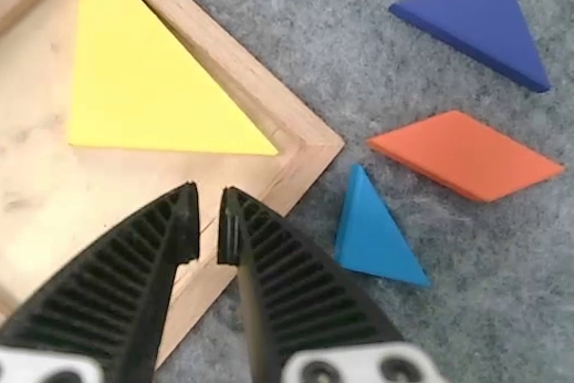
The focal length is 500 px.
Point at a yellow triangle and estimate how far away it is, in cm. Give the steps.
Pixel: (145, 82)
Edge pixels: (73, 145), (183, 46)
Size in the image = √((183 - 73)² + (145 - 46)²) = 148 px
Real size ≈ 4.8 cm
Distance from the camera = focal length · real size / size in the image = 500 · 4.8 / 148 = 16.2 cm
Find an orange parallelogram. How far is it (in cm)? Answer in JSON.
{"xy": [466, 155], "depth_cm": 17.7}
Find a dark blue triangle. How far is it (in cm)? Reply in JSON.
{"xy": [477, 21], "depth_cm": 18.7}
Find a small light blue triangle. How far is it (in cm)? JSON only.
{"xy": [372, 233], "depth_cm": 16.8}
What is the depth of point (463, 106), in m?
0.190
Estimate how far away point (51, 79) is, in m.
0.167
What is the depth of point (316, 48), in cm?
18.5
